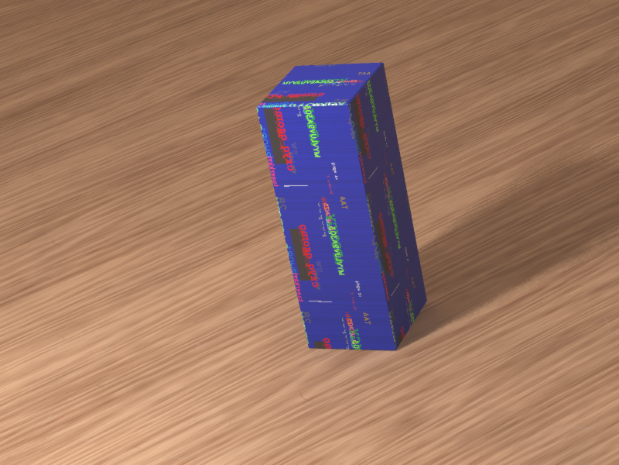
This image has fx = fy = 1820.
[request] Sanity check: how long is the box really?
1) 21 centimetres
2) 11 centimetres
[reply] 1
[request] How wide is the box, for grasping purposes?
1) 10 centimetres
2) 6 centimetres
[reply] 1
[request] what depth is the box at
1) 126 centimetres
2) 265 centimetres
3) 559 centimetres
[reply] 1
